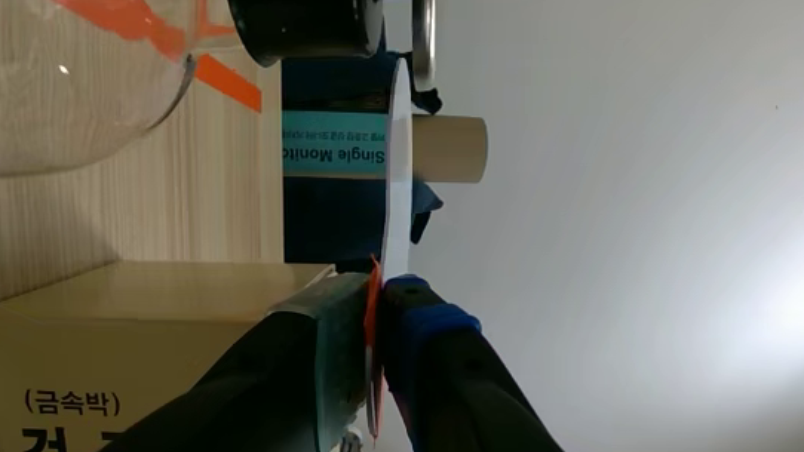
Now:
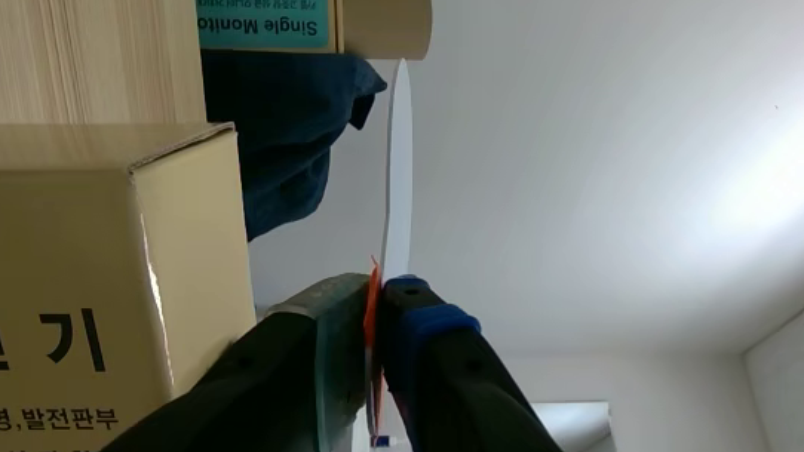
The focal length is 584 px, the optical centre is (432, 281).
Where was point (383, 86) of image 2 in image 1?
[439, 204]
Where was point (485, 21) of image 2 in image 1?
[533, 141]
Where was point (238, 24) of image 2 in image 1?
[315, 153]
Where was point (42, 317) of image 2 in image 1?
hidden
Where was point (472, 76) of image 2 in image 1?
[519, 190]
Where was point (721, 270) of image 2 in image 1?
[773, 380]
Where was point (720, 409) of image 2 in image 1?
out of view
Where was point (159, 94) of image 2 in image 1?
[250, 220]
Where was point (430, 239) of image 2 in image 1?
hidden
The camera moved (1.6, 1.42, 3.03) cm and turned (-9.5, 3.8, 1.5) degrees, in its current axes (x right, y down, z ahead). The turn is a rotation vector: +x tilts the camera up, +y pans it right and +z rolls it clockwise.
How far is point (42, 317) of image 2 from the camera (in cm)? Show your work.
In image 1: hidden, so can't triangulate
Estimated depth ≈ 16.3 cm
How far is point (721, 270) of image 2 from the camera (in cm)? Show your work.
In image 1: (773, 380)
Lens distortion: small
Without the rotation = (773, 380) rotated by (9.5, -3.8, -1.5) degrees = (720, 272)
Parallax in y = 272 - 270 = 2 px, too small to triangulate
Estimated depth ≈ 182.5 cm
